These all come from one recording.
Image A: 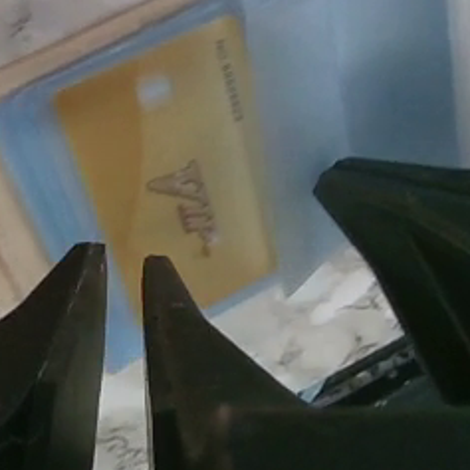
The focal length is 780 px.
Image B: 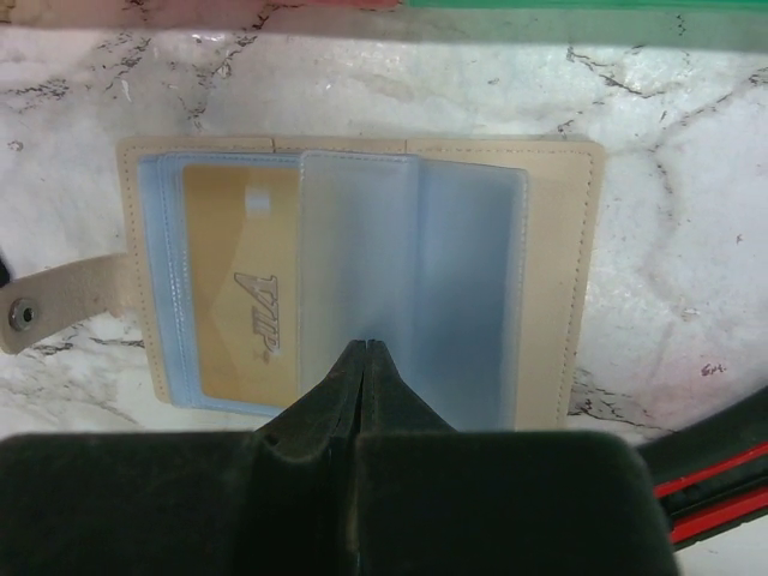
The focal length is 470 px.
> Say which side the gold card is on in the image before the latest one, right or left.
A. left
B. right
A. left
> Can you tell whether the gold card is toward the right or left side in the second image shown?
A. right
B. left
B. left
